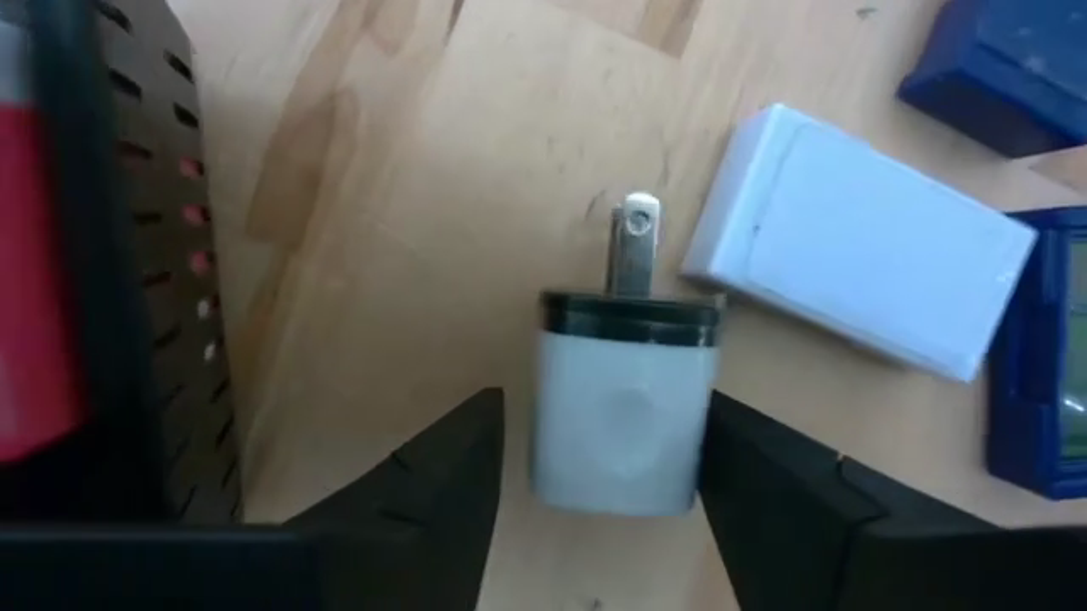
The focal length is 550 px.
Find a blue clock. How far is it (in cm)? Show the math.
Pixel: (1036, 443)
Endpoints: (1036, 211), (1036, 491)
Apparent size = 491 - 211 = 280 px
Real size ≈ 6.0 cm
Distance from the camera = focal length · real size / apparent size = 550 · 6.0 / 280 = 11.8 cm
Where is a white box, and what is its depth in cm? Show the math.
Pixel: (836, 235)
Endpoints: (715, 182), (1004, 306)
Apparent size = √((1004 - 715)² + (306 - 182)²) = 314 px
Real size ≈ 6.2 cm
Distance from the camera = focal length · real size / apparent size = 550 · 6.2 / 314 = 10.9 cm
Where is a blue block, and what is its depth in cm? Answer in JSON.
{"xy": [997, 78], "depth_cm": 10.5}
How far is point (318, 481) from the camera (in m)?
0.105
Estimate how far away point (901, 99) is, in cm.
11.9
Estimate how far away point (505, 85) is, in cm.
10.6
